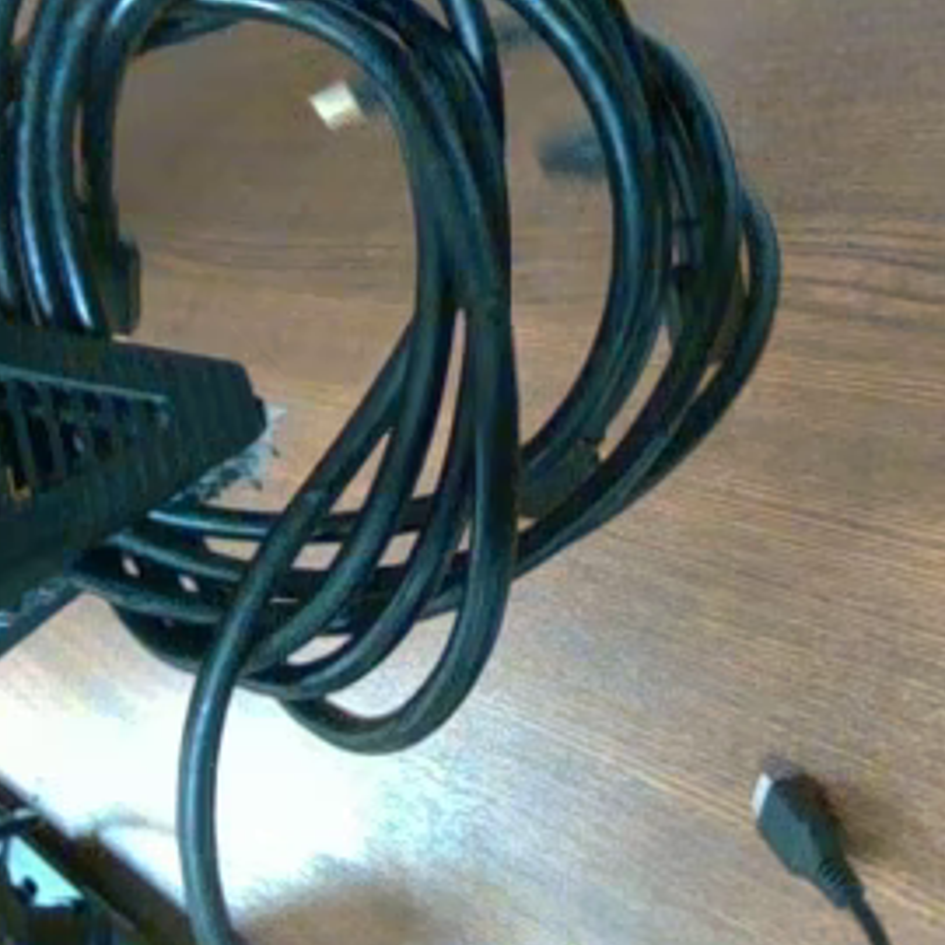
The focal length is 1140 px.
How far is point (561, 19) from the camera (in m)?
0.164
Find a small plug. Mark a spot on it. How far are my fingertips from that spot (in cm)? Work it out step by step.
Where the fingertips would meet: at (498, 922), depth ≈ 9.5 cm
Small plug: at (803, 834), depth ≈ 34.0 cm
Ahead = object depth − fingertip depth = 34.0 − 9.5 = 24.5 cm
Right of the fingertips ≈ 9.1 cm
Down from the fingertips ≈ 6.4 cm
Distance = √(ahead² + right² + down²) = √(24.5² + 9.1² + 6.4²) = 26.9 cm
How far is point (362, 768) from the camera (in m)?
0.478
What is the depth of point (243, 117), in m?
0.699
